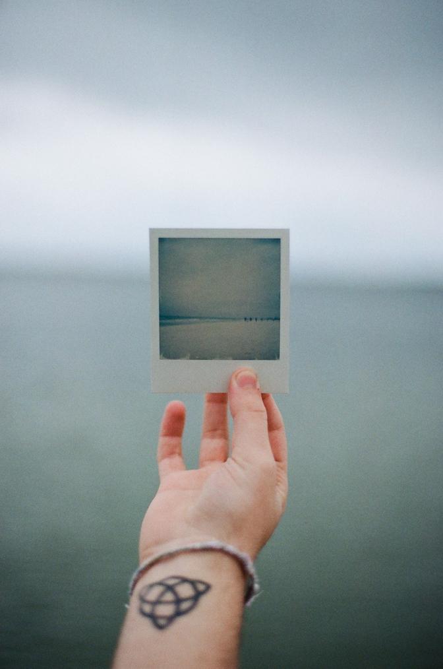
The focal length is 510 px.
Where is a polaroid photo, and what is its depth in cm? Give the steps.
Pixel: (219, 308)
Endpoints: (208, 391), (229, 229)
Span in the image = sqrt((229 - 208)**2 + (391 - 229)**2) = 163 px
Physical span ~ 10.5 cm
Depth = focal length * physical span / span in the image = 510 * 10.5 / 163 = 32.9 cm
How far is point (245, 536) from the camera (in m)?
0.271
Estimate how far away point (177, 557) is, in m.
0.265
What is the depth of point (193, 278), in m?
0.327
